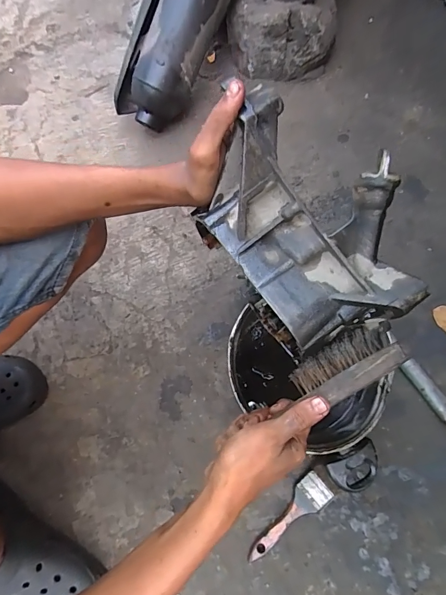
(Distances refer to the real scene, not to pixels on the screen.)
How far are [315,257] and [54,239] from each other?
264 mm

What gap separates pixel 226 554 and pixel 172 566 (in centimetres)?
29.8

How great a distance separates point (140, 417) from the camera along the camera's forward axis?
2.015ft

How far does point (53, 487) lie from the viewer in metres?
0.58

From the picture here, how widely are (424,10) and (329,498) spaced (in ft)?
3.45

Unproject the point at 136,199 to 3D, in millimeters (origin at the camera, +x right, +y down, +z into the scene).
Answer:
(-82, -92, 358)

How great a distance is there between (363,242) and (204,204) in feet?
0.47

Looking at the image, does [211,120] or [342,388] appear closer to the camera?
[211,120]

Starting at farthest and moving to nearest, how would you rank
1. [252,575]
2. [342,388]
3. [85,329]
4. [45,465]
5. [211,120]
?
1. [85,329]
2. [45,465]
3. [252,575]
4. [342,388]
5. [211,120]

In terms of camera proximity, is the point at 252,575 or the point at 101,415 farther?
the point at 101,415

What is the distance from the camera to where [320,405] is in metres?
0.33

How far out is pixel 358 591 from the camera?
536mm

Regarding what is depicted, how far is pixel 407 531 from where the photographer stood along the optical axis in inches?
21.76

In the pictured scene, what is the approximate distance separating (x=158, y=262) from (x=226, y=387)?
0.26 metres

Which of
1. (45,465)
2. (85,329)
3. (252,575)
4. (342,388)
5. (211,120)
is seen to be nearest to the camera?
(211,120)

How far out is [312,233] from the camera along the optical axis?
1.069ft

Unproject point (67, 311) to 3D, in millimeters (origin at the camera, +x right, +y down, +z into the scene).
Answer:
(-273, 24, 671)

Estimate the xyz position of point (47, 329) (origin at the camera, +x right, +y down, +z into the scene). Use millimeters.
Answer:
(-304, 55, 661)

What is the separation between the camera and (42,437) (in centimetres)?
60.7

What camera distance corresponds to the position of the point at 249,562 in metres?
0.54

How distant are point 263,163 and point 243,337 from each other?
1.232 feet

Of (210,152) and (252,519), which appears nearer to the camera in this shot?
(210,152)

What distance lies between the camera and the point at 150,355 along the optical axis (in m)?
0.65
